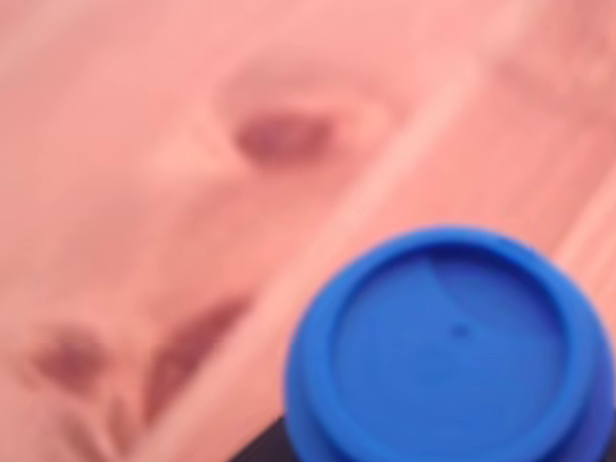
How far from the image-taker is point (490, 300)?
9.2cm

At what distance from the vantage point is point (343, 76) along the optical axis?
22.0cm

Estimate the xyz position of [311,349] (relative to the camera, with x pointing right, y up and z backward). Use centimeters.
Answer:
(0.0, -1.2, -9.1)

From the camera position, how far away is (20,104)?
0.23 meters

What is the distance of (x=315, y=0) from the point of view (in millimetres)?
235

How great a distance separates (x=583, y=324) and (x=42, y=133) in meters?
0.16

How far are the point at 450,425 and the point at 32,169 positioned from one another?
0.507ft

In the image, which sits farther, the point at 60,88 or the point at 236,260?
the point at 60,88

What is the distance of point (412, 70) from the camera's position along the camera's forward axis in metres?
0.22

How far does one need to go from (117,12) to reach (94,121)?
37mm

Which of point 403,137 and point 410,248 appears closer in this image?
point 410,248

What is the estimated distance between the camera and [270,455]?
0.330 feet

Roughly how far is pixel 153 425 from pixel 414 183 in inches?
2.94

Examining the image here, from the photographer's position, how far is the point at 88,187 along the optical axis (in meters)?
0.21

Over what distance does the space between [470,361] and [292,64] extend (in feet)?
0.48

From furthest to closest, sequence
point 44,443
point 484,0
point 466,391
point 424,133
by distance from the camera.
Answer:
point 484,0
point 424,133
point 44,443
point 466,391

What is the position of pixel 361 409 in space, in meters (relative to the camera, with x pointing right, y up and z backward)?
(0.005, -0.017, -0.087)

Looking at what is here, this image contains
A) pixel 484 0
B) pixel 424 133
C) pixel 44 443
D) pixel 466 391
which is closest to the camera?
pixel 466 391

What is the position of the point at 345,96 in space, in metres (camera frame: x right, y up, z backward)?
(0.009, 0.033, -0.216)

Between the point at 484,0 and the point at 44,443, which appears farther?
the point at 484,0

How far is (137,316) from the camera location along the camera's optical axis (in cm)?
19.1

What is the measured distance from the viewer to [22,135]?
0.22 metres
